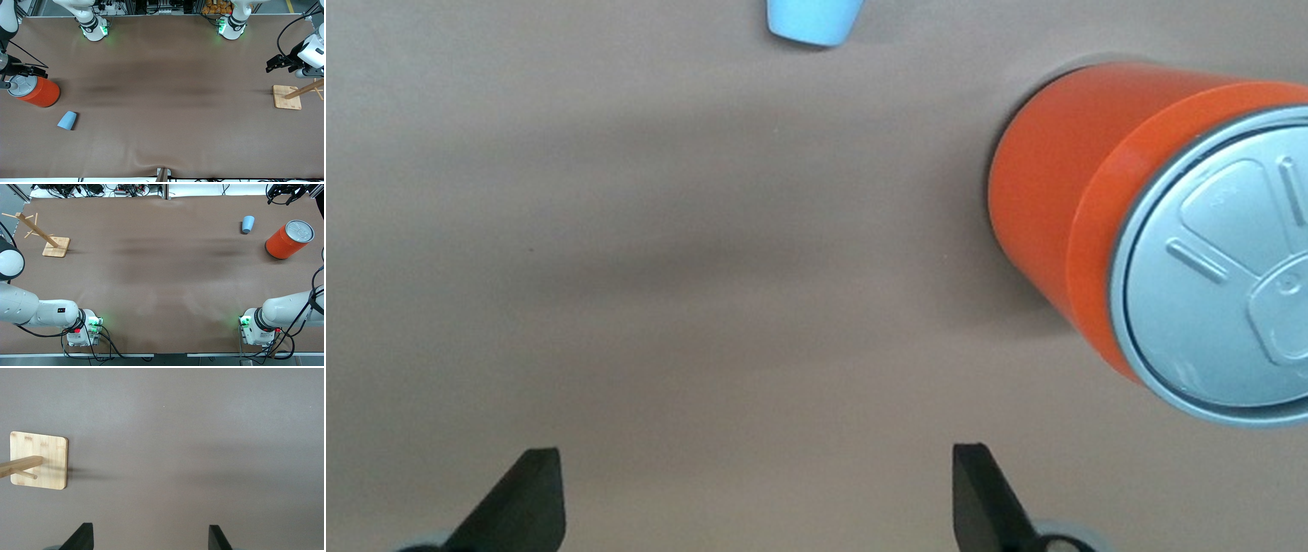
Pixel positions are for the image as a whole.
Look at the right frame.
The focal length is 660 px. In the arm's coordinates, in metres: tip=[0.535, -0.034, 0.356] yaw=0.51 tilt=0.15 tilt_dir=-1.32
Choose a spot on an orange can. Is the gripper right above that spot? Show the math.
Orange can: pixel (1139, 238)
Where the gripper would land: (801, 169)
Offset right in the picture ≈ 0.168 m
Offset up in the picture ≈ 0.006 m, after correcting for the viewing angle (in raw pixels, the point is below the landing spot)
Picture right, in the arm's axes = (cos(yaw), sin(yaw)) = (cos(0.51), sin(0.51)) = (0.873, 0.488)
Picture up, in the arm's axes = (-sin(yaw), cos(yaw)) = (-0.488, 0.873)
Move = offset right × picture right + offset up × picture up = 0.168 × (0.873, 0.488) + 0.006 × (-0.488, 0.873) = (0.144, 0.087) m
Goal = tip + move = (0.535, -0.034) + (0.144, 0.087) = (0.679, 0.053) m
Length of the move = √(0.144² + 0.087²) = 0.168 m
Lined up (within 0.02 m)? 0.168 ≥ 0.02, so no
